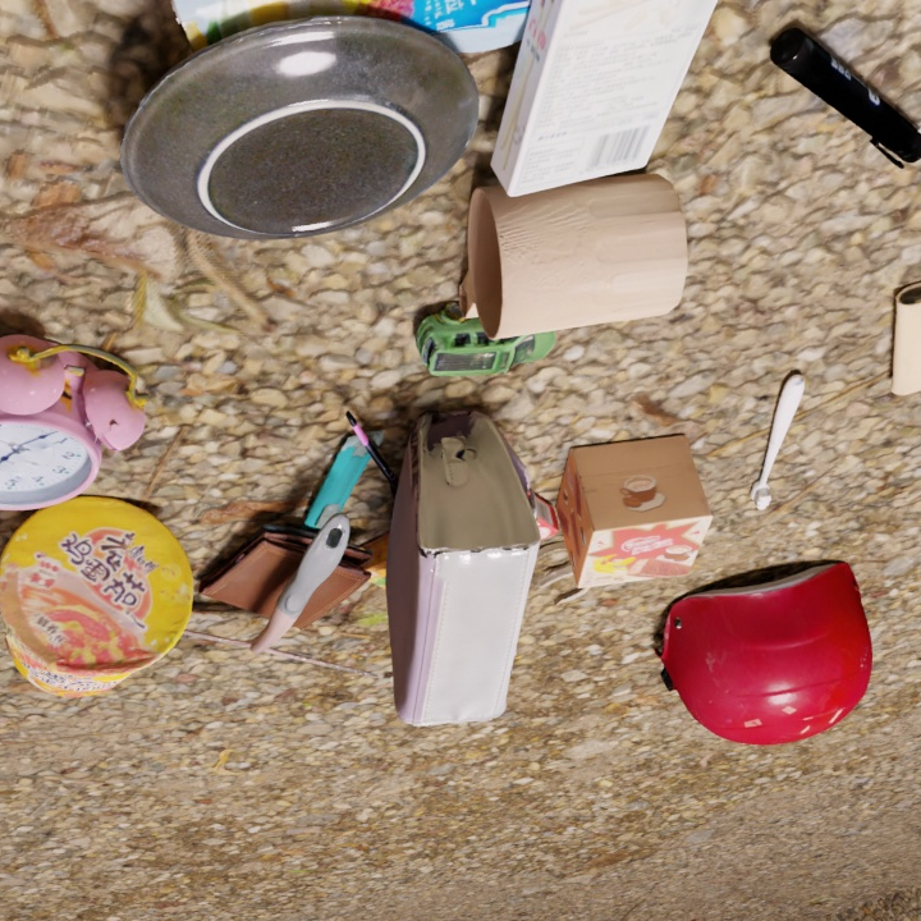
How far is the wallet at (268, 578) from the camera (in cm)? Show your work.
Edge pixels: (199, 593), (371, 554)
True size ≈ 14.4 cm
Size in pixels = sqrt((371 - 199)^2 + (593 - 554)^2) = 176 px
Focal length ≈ 1170 px
Distance = focal length * true size / size in pixels = 1170 * 14.4 / 176 = 95.7 cm
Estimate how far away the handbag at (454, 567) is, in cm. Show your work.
Edge pixels: (464, 411), (464, 722)
True size ≈ 22.6 cm
Size in pixels = 722 - 411 = 311 px
Distance = focal length * true size / size in pixels = 1170 * 22.6 / 311 = 85.0 cm
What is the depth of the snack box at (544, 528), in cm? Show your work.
Edge pixels: (367, 566), (557, 513)
True size ≈ 16.2 cm
Size in pixels = sqrt((557 - 367)^2 + (566 - 513)^2) = 197 px
Distance = focal length * true size / size in pixels = 1170 * 16.2 / 197 = 96.2 cm
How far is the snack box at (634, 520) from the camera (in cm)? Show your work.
Edge pixels: (556, 511), (711, 511)
True size ≈ 12.1 cm
Size in pixels = 711 - 556 = 155 px
Distance = focal length * true size / size in pixels = 1170 * 12.1 / 155 = 91.3 cm
